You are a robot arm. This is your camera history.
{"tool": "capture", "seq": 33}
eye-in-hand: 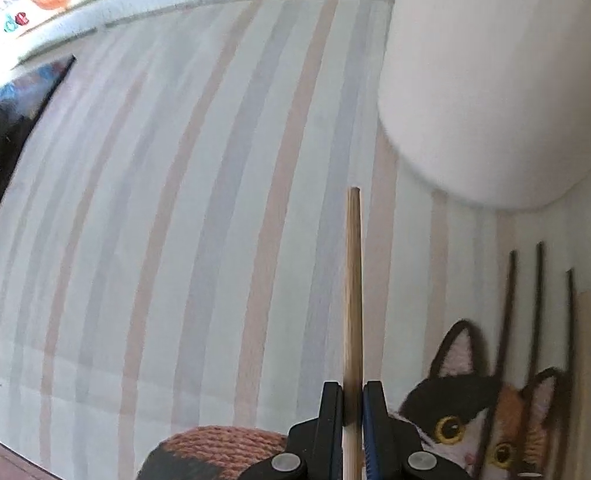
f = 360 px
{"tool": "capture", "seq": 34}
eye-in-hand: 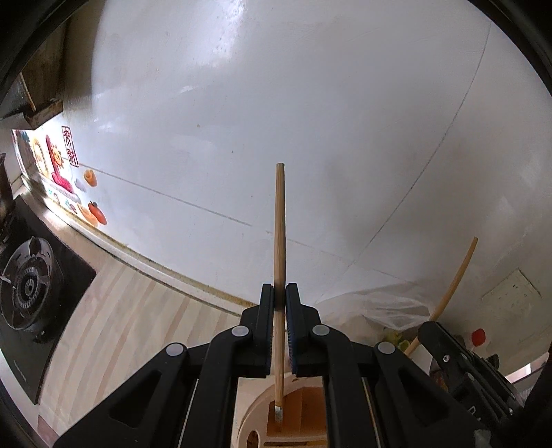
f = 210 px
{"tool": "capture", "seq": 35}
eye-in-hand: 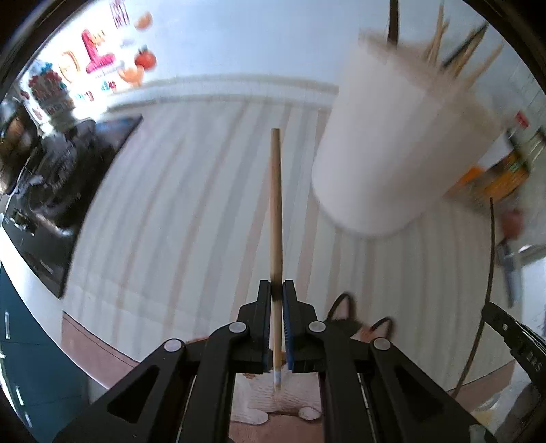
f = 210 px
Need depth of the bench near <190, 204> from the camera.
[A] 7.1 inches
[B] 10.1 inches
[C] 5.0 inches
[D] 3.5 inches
B
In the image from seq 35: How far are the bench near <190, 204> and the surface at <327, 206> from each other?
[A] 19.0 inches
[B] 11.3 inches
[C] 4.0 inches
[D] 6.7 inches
D
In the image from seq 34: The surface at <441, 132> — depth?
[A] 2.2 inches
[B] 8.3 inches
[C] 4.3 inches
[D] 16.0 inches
C
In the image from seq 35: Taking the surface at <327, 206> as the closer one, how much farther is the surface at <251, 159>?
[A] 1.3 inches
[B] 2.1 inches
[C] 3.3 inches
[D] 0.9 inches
B
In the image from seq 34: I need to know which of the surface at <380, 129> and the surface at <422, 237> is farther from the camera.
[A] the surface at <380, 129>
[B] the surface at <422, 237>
B
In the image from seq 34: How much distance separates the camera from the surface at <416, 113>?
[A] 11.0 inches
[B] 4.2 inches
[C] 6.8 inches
B
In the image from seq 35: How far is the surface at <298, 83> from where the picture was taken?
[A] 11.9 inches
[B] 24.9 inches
A
